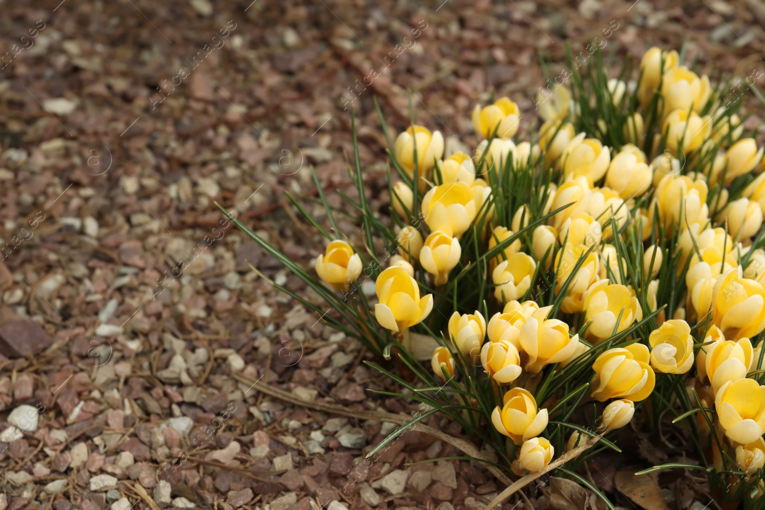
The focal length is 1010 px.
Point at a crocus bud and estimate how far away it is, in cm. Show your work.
Position in the image: (400, 300)
Opposite edges: (387, 268), (409, 326)
Size in pixels = sqrt((409 - 387)**2 + (326 - 268)**2) = 62 px
Actual size ~ 3.4 cm
Distance from the camera = focal length * actual size / size in pixels = 1010 * 3.4 / 62 = 55.4 cm
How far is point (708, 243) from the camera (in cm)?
58.5
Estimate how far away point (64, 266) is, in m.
0.738
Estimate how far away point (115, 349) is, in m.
0.689
